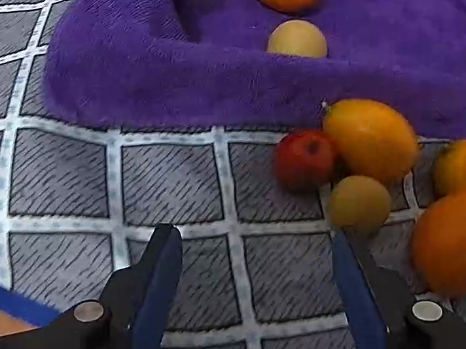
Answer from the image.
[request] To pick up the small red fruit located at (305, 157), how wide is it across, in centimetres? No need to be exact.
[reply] Roughly 2 centimetres
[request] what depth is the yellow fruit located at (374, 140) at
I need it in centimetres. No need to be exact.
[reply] Roughly 15 centimetres
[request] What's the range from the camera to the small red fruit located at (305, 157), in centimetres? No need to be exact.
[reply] Roughly 15 centimetres
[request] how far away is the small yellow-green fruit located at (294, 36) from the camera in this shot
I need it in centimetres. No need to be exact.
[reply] Roughly 17 centimetres
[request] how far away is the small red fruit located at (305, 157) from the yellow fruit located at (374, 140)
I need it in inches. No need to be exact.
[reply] Roughly 1 inch
